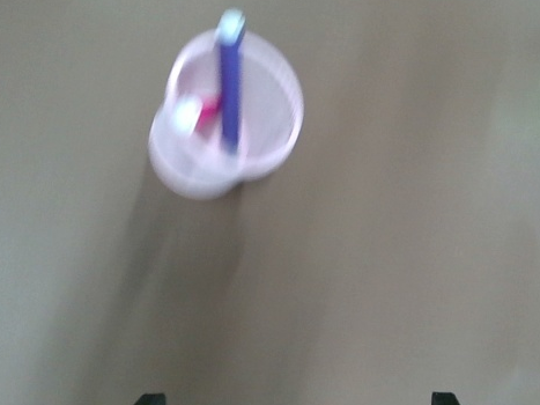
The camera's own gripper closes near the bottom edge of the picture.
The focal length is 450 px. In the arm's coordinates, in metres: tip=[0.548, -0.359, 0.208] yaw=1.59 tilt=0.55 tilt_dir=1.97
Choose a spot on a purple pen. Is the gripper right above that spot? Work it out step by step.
Purple pen: pixel (230, 30)
Going straight down, the gripper lands at: (180, 340)
Error right in the picture ≈ -0.003 m
Error up in the picture ≈ 0.184 m
Picture right, in the arm's axes = (cos(yaw), sin(yaw)) = (cos(1.59), sin(1.59)) = (-0.019, 1.000)
Picture up, in the arm's axes = (-sin(yaw), cos(yaw)) = (-1.000, -0.019)
Move = error right · picture right + error up · picture up = -0.003 · (-0.019, 1.000) + 0.184 · (-1.000, -0.019) = (-0.184, -0.006) m
Goal = tip + move = (0.548, -0.359) + (-0.184, -0.006) = (0.364, -0.365) m
Length of the move = √((-0.184)² + (-0.006)²) = 0.184 m
Lined up (within 0.02 m)? 0.184 ≥ 0.02, so no
